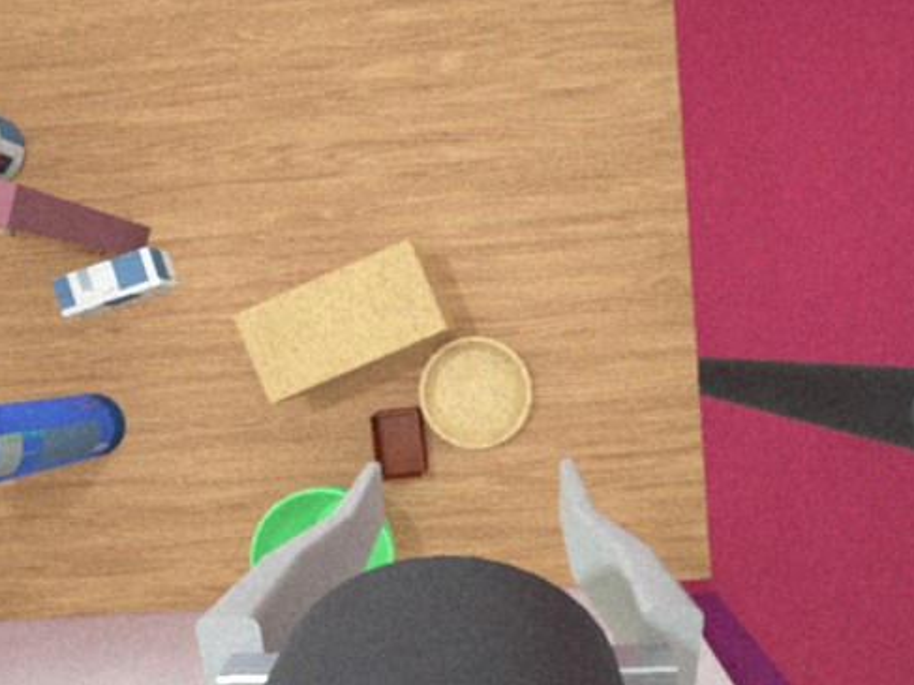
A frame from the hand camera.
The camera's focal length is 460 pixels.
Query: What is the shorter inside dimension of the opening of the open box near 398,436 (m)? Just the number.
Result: 0.045
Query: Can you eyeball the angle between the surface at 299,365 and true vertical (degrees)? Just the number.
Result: 90
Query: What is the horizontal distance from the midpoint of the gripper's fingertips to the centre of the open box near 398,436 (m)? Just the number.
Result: 0.114
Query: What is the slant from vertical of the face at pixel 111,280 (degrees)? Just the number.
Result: 90
